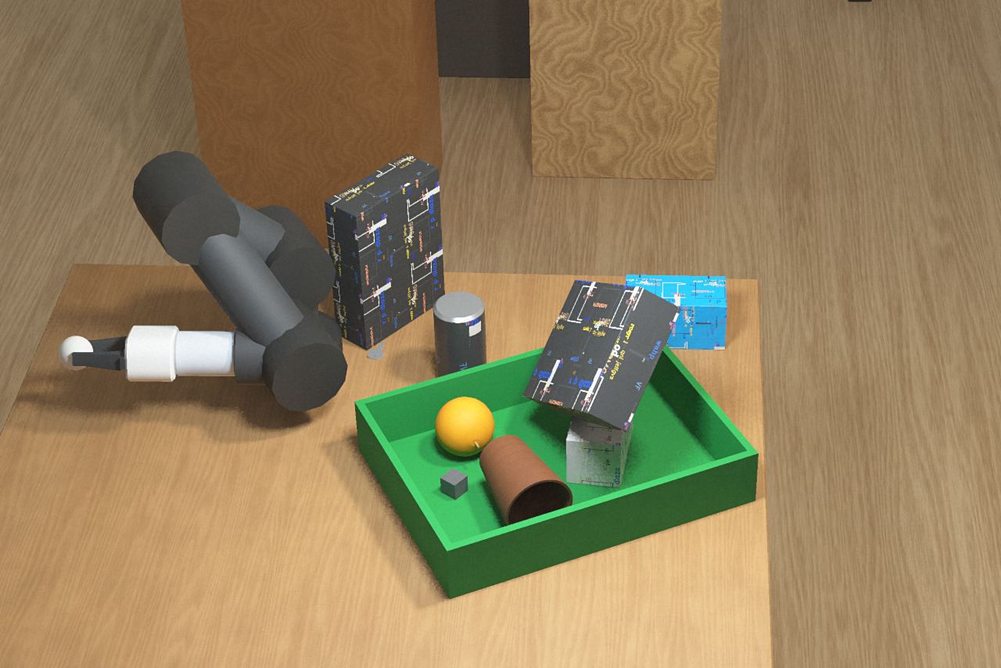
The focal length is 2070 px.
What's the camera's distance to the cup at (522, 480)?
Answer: Somewhere near 7.9 feet.
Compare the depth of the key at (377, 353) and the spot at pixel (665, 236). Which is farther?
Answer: That would be the spot at pixel (665, 236).
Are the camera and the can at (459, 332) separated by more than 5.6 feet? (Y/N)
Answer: Y
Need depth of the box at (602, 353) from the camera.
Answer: 7.9 feet.
